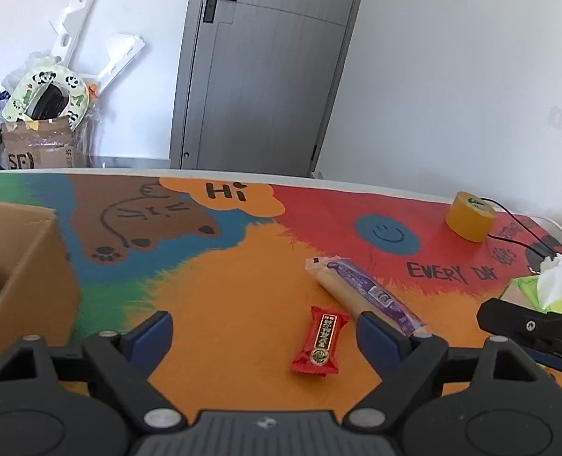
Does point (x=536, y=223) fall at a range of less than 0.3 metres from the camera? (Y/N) N
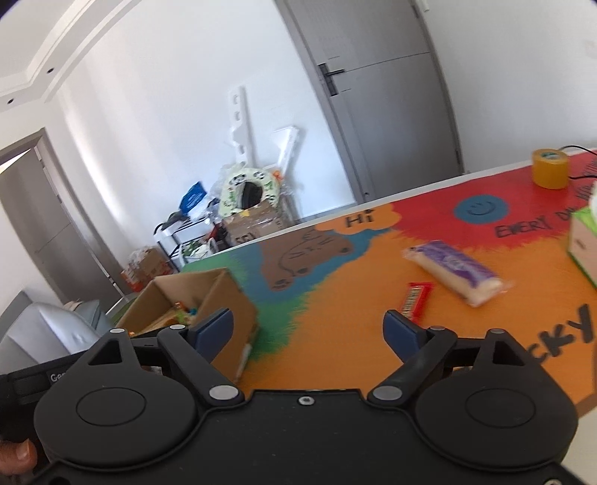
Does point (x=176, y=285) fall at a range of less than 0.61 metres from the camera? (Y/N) Y
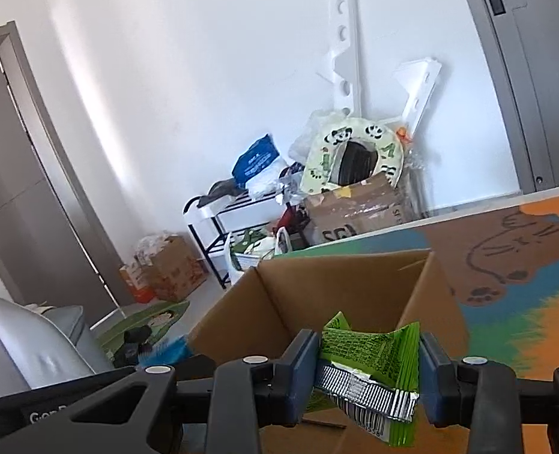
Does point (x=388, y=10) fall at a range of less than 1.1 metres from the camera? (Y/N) N
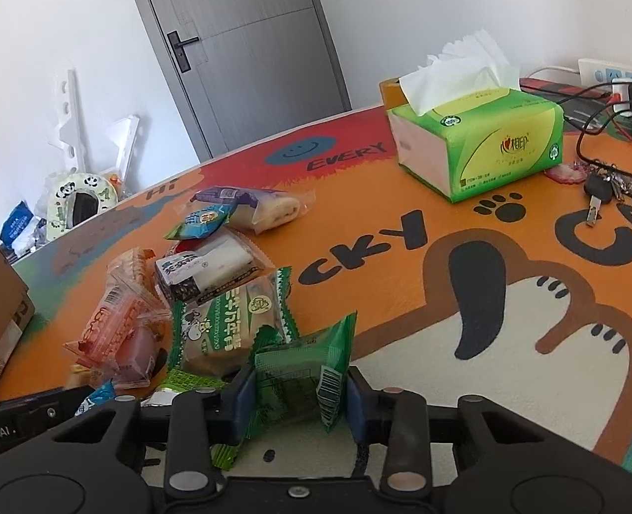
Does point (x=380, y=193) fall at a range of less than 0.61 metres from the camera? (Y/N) Y
